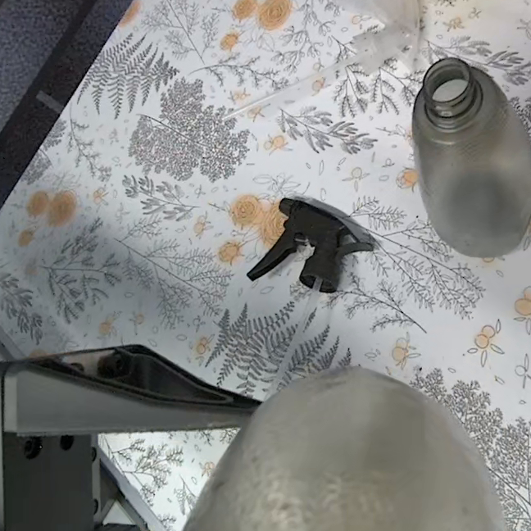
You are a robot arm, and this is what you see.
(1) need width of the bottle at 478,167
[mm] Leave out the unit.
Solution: 67
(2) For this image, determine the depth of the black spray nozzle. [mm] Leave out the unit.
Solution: 454
